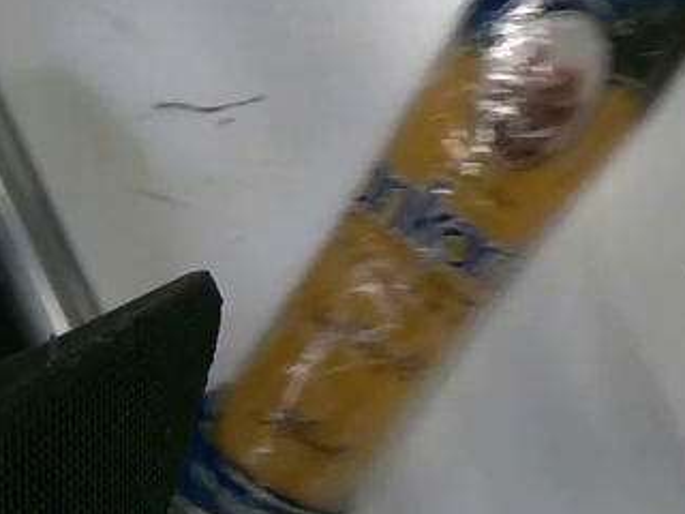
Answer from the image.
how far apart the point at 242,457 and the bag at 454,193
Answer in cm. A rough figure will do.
11 cm.
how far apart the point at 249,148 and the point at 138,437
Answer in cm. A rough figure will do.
20 cm.
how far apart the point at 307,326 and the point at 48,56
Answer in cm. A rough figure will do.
14 cm.
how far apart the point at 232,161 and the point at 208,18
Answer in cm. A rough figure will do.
5 cm.
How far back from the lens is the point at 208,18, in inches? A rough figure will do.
12 in.
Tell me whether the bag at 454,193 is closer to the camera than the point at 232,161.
Yes.
